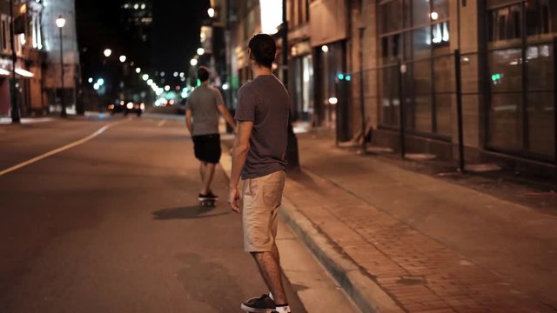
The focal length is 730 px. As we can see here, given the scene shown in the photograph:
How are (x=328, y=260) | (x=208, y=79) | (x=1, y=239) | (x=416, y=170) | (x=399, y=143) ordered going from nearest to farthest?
(x=328, y=260), (x=1, y=239), (x=208, y=79), (x=416, y=170), (x=399, y=143)

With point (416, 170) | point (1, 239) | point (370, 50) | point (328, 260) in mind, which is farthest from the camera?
point (370, 50)

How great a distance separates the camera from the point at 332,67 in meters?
27.1

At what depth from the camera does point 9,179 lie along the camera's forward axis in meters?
13.9

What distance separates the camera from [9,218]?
9758 mm

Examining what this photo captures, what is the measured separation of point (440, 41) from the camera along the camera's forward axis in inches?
612

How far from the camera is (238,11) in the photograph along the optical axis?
5800 centimetres

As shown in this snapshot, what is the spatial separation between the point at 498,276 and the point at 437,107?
9164 mm

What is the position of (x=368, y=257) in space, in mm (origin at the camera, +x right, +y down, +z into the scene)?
(841, 946, 6793)

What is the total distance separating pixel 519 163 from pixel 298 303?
674cm

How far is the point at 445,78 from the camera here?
14.4 m

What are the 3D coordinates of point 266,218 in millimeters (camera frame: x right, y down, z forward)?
(-84, 443, 5176)

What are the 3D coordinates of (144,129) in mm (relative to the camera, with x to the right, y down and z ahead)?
(-6229, -1230, 33719)

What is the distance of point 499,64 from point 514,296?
23.6 ft

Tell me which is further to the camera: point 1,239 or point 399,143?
point 399,143

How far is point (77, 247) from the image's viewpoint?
26.2 ft

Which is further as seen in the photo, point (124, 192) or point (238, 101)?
point (124, 192)

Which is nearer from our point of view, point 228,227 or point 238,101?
point 238,101

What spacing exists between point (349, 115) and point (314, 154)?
2.47m

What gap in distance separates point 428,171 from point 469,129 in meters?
1.13

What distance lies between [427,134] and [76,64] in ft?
199

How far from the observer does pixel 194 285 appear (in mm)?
6410

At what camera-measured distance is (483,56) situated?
1248 centimetres
